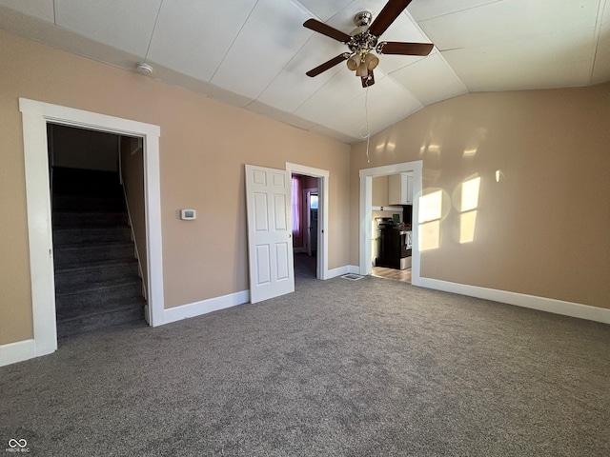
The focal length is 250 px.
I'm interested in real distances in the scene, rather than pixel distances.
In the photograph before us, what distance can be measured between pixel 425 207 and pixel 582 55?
2327 millimetres

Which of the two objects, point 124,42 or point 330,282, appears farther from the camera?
point 330,282

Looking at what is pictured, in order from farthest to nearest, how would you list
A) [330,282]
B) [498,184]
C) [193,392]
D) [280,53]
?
[330,282] → [498,184] → [280,53] → [193,392]

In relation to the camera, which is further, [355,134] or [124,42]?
[355,134]

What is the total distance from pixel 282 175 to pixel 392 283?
9.01 feet

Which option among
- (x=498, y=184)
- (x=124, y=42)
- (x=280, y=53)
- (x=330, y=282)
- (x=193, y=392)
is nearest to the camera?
(x=193, y=392)

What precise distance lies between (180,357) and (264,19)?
3.13 meters

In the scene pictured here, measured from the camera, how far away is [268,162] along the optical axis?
3.84 m

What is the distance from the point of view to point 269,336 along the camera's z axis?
2600 mm

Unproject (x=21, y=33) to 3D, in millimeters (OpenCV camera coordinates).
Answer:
(-2313, -1590, 2037)

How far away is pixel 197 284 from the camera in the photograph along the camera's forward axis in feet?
10.4

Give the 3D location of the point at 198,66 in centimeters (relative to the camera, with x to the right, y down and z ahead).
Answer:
(-110, -169, 260)

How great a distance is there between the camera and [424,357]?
7.22 ft

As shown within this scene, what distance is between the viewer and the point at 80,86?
2332 mm

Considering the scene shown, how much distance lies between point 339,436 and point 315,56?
334 cm

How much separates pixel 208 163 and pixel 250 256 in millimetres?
1369

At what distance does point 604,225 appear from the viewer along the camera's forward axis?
2.90 m

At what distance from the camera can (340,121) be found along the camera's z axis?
163 inches

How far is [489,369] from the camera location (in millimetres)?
2020

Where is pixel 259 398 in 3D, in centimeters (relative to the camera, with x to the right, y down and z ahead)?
(-31, 117, 171)

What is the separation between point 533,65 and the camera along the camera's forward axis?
9.02 ft

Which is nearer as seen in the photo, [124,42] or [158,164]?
[124,42]

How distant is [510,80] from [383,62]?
1.66 meters
